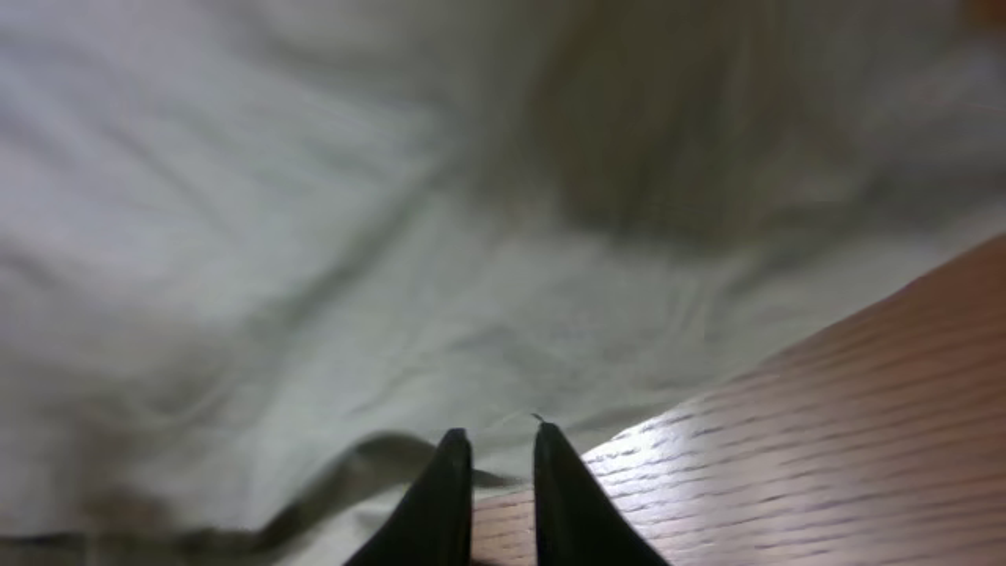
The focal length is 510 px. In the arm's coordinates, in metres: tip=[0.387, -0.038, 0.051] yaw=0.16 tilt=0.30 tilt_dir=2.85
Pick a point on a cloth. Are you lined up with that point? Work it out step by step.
Cloth: at (385, 217)
Going straight down, the gripper lands at: (555, 339)
Offset right in the image: about -0.053 m
Offset up in the image: about 0.034 m
Image right, in the arm's axes = (cos(yaw), sin(yaw)) = (cos(0.16), sin(0.16)) = (0.987, 0.159)
Image up, in the arm's axes = (-sin(yaw), cos(yaw)) = (-0.159, 0.987)
Move = offset right * image right + offset up * image up = -0.053 * (0.987, 0.159) + 0.034 * (-0.159, 0.987) = (-0.058, 0.025) m
Goal = tip + move = (0.387, -0.038) + (-0.058, 0.025) = (0.329, -0.013) m
Length of the move = sqrt((-0.058)^2 + 0.025^2) = 0.063 m
Lined up (within 0.02 m)? 0.063 >= 0.02, so no
